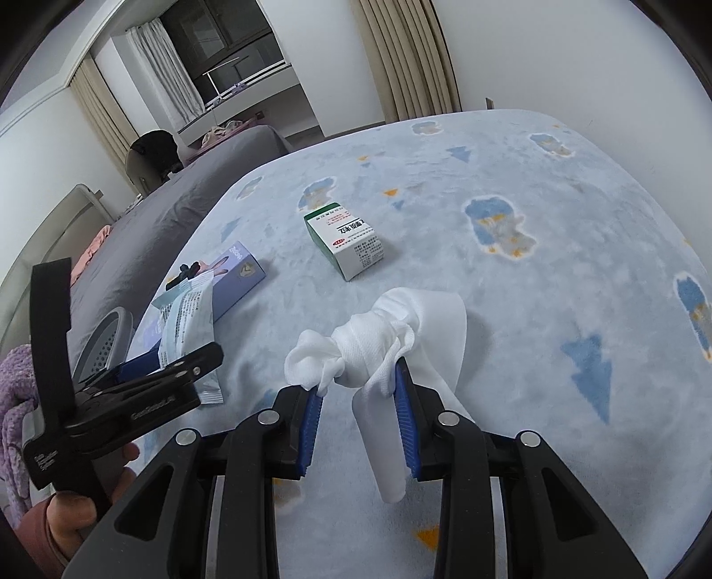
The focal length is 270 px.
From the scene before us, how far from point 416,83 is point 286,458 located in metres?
1.951

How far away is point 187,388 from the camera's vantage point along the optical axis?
12.8 cm

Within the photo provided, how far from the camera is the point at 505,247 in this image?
18.5 cm

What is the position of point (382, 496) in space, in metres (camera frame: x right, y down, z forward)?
(0.012, 0.092, 0.108)

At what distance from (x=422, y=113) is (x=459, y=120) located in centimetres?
149.0

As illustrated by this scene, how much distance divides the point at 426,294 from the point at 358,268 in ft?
0.291

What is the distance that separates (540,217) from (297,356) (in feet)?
0.737

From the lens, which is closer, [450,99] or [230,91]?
[450,99]

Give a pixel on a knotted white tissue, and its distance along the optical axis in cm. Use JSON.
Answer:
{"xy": [378, 338], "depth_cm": 12.3}

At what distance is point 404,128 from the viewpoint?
412mm

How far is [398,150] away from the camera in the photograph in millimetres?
352

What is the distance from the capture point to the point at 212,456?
0.062 meters

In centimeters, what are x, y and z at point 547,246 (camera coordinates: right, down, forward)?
(14.7, -4.4, 17.2)

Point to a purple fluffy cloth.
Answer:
[11, 401]

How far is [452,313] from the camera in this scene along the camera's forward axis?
0.414ft

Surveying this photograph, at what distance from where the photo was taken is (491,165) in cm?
26.2

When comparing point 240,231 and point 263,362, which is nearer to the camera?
point 263,362

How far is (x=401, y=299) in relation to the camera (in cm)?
13.7

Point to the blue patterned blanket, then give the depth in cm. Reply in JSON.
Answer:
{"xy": [511, 169], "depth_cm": 24.6}

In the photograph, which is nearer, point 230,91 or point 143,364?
point 143,364
